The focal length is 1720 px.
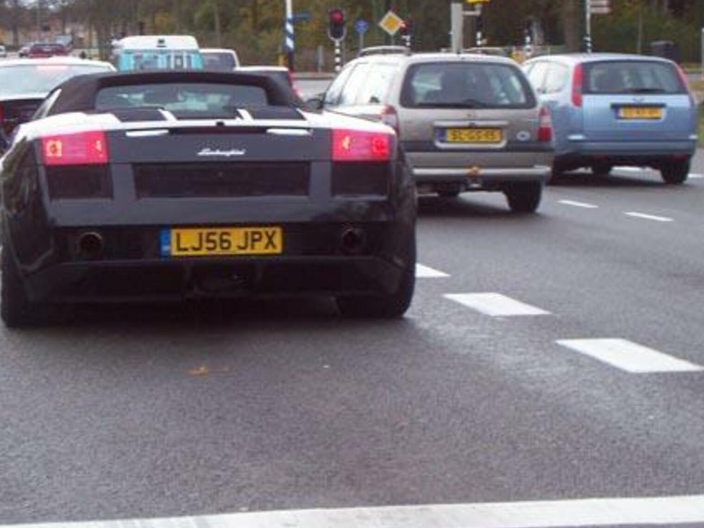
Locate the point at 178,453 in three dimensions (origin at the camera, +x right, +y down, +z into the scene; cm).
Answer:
(-65, 70, 639)

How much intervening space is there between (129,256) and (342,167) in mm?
1205

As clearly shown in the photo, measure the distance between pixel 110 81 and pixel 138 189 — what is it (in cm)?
181

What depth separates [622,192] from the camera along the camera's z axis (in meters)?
21.1

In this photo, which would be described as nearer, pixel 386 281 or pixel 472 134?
pixel 386 281

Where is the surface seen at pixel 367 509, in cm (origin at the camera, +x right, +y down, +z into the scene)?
(5, 79, 554)

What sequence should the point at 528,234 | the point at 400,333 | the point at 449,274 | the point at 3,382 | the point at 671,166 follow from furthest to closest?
the point at 671,166 → the point at 528,234 → the point at 449,274 → the point at 400,333 → the point at 3,382

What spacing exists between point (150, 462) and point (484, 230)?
31.8ft

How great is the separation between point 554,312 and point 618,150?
38.4 feet

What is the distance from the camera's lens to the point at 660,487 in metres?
5.87

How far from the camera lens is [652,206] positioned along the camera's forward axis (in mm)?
18771

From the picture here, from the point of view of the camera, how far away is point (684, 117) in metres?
21.5

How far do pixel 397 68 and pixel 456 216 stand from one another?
1.69 meters

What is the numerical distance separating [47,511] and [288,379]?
2.49 m

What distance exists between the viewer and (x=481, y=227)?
16105 millimetres

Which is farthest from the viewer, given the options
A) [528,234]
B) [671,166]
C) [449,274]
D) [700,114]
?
[700,114]

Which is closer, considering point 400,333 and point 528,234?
point 400,333

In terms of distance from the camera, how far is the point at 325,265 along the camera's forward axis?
8.93 m

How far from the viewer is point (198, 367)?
8.27 metres

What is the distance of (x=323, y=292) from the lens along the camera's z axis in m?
9.10

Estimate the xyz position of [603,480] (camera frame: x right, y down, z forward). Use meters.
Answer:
(0.87, 0.75, 5.98)

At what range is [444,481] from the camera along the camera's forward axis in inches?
234

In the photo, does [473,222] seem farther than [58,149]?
Yes
